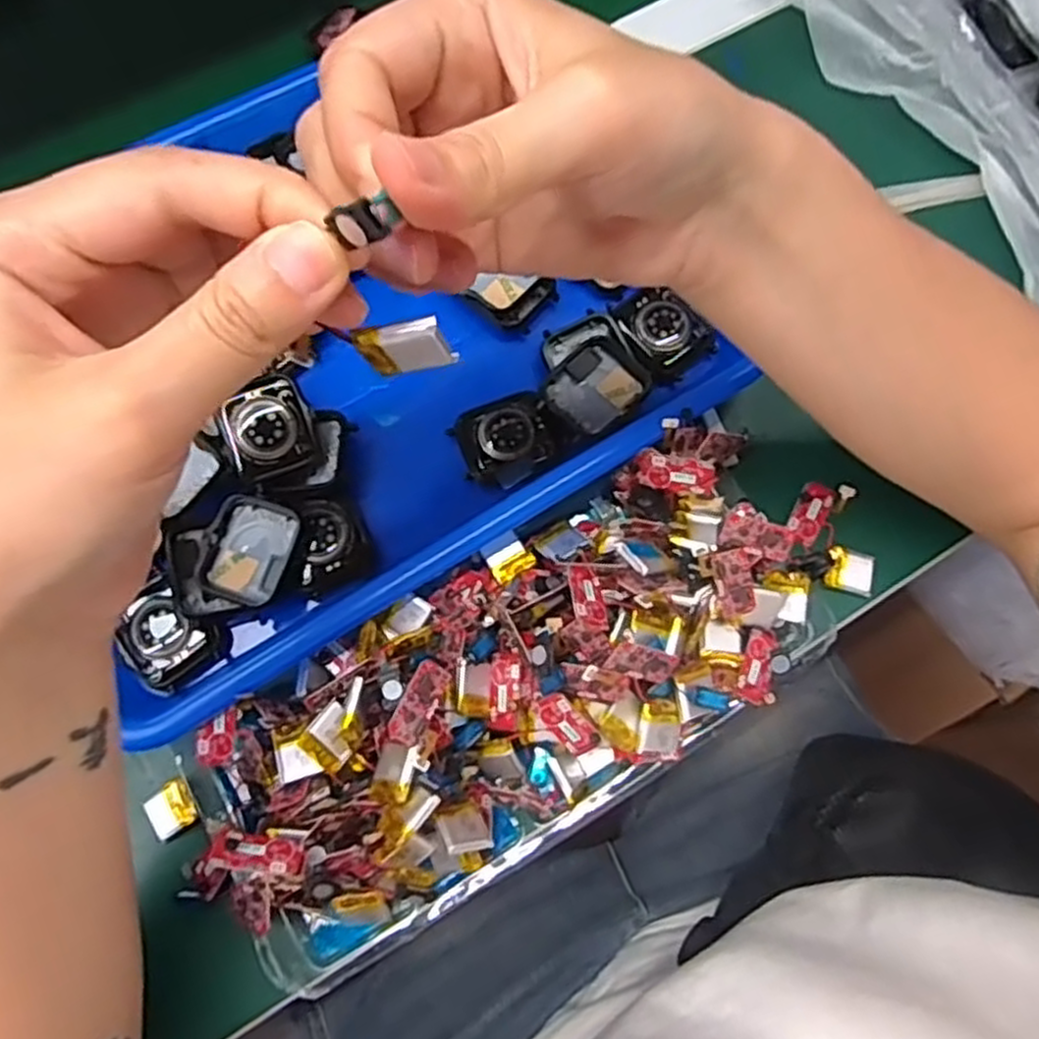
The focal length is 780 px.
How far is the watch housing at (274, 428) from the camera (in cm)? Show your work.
Edge pixels: (257, 379), (291, 474)
Physical size ≈ 4.2 cm
Apparent size = √((291 - 257)² + (474 - 379)²) = 101 px
Distance from the camera = focal length · physical size / apparent size = 780 · 4.2 / 101 = 32.4 cm
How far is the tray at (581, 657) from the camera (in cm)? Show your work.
Edge pixels: (205, 899), (841, 484)
Physical size ≈ 30.2 cm
Apparent size = √((841 - 205)² + (899 - 484)²) = 759 px
Distance from the camera = focal length · physical size / apparent size = 780 · 30.2 / 759 = 31.0 cm
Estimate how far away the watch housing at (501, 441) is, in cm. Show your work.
Edge pixels: (464, 460), (557, 424)
Physical size ≈ 4.3 cm
Apparent size = √((557 - 464)² + (460 - 424)²) = 100 px
Distance from the camera = focal length · physical size / apparent size = 780 · 4.3 / 100 = 33.5 cm
